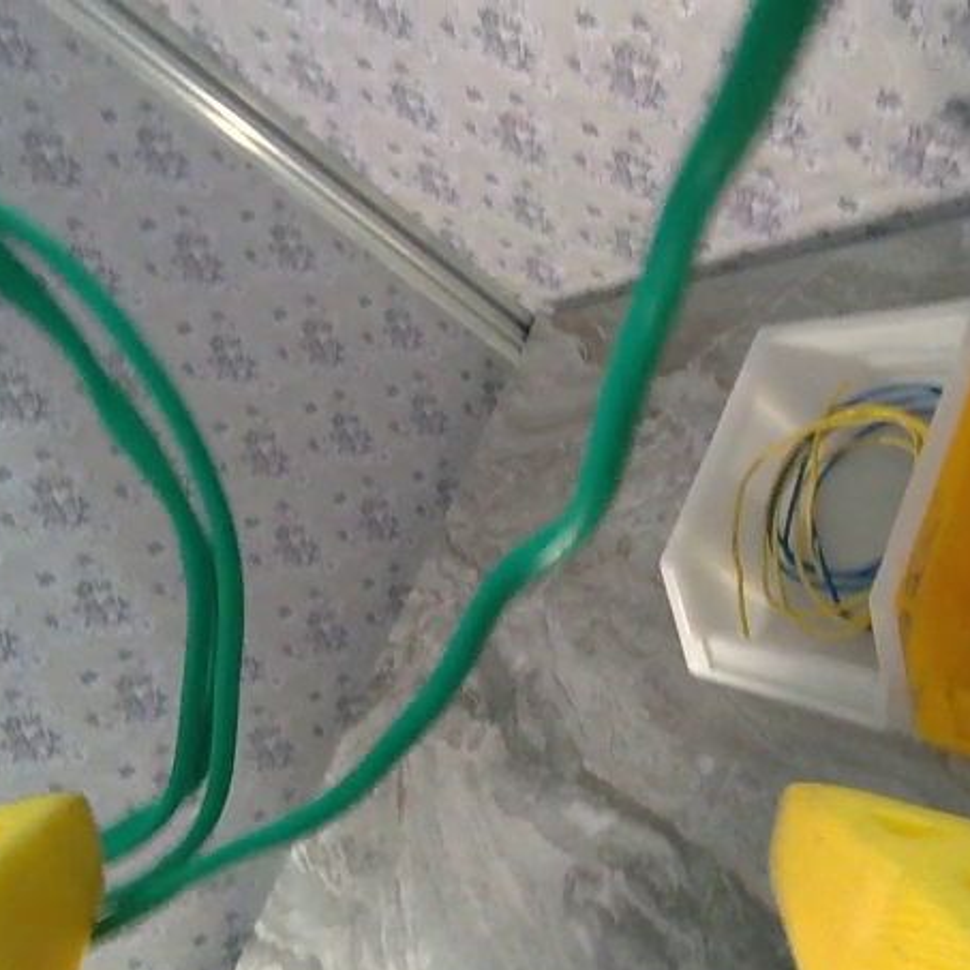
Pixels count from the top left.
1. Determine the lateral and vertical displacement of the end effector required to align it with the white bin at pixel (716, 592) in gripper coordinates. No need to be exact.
Right: 147 millimetres and down: 146 millimetres.
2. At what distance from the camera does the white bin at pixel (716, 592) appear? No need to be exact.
Approximately 428 millimetres.
